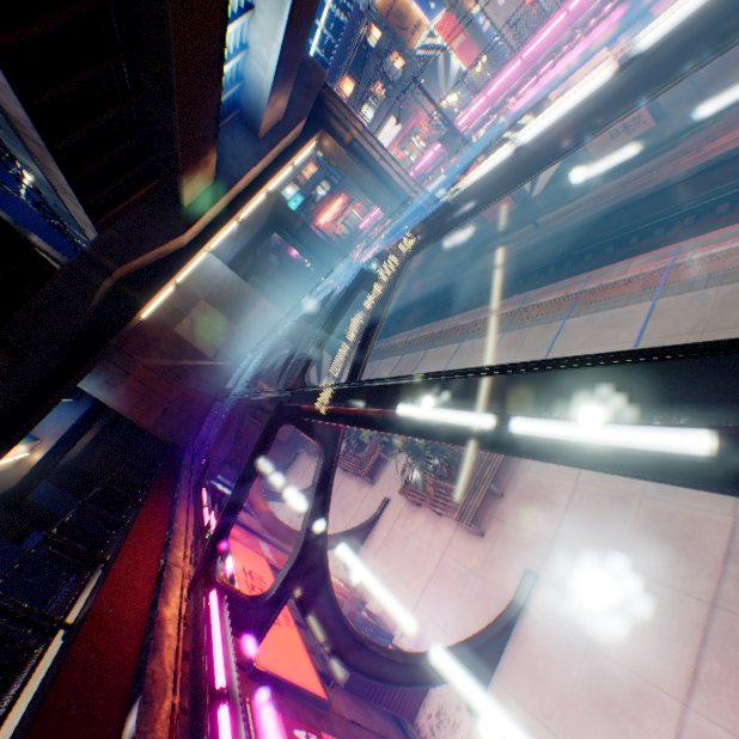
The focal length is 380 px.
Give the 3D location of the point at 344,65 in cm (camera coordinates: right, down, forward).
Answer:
(-233, -2929, 3670)

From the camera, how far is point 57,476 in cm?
3765

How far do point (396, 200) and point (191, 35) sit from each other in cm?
1587

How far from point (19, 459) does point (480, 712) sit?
3061 centimetres

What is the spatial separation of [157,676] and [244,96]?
69.3 feet

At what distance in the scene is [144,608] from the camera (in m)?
6.32

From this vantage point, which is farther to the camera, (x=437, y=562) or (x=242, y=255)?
(x=242, y=255)

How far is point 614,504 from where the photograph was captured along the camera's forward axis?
813cm

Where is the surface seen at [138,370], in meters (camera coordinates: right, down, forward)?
(-15.32, 0.05, 25.53)

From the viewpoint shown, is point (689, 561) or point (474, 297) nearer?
point (689, 561)

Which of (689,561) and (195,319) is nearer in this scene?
(689,561)

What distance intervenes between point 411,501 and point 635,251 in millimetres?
13245

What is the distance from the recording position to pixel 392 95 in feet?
119

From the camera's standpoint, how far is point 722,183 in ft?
44.3

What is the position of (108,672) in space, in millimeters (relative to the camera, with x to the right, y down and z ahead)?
(-3128, 3634, 4639)

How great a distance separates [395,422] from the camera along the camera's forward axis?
354 centimetres

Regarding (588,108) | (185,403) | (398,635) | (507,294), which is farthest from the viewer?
(185,403)

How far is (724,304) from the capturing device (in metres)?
9.18

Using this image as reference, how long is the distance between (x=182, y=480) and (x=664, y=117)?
969 inches

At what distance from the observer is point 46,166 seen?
494 inches

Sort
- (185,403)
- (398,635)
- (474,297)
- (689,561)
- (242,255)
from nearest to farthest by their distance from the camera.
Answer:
(689,561), (398,635), (474,297), (185,403), (242,255)

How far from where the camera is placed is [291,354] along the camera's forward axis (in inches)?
541

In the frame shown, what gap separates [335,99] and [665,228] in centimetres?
1839
